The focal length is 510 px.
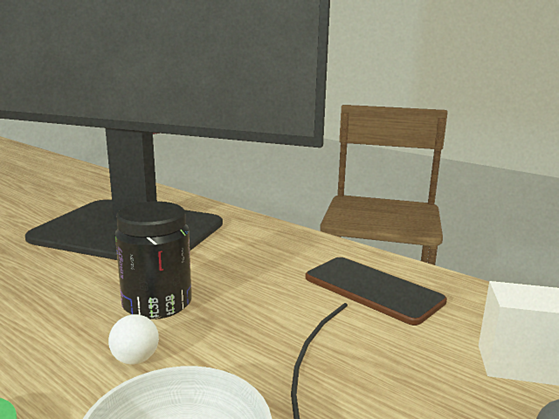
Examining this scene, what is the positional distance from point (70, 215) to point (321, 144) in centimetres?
38.7

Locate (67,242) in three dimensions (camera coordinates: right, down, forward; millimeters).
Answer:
(-263, 41, 635)

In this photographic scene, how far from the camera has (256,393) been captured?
342 millimetres

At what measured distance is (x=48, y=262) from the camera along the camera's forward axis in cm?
60.3

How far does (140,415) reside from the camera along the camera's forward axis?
349 millimetres

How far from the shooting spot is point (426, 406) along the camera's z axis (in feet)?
1.256

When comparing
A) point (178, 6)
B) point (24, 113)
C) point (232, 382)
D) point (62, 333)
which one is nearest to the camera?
point (232, 382)

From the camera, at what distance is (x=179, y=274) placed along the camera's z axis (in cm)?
48.3

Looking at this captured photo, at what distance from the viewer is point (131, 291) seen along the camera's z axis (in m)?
0.477

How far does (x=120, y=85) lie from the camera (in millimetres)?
627

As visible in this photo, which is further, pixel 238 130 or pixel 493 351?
pixel 238 130

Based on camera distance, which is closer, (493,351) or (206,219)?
(493,351)

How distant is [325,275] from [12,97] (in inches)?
18.96

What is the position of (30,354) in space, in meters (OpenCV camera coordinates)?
(-0.211, 0.123, 0.433)

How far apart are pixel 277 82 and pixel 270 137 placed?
0.062 meters

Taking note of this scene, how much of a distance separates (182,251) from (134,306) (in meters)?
0.069

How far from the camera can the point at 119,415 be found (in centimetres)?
34.0

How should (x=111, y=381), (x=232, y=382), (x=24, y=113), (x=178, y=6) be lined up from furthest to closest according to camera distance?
(x=24, y=113)
(x=178, y=6)
(x=111, y=381)
(x=232, y=382)

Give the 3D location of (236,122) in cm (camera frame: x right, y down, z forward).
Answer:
(-5.0, -10.0, 59.2)

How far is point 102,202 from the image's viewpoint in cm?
77.9

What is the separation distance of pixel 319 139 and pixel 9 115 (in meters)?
0.438

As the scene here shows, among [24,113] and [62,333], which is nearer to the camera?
[62,333]
